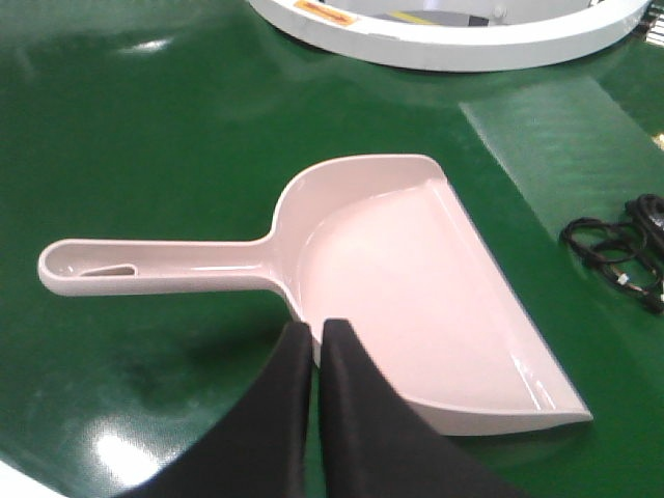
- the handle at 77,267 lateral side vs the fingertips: Left.
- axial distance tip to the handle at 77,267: 147 millimeters.
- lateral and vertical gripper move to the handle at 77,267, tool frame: 125 millimeters left, 49 millimeters down.
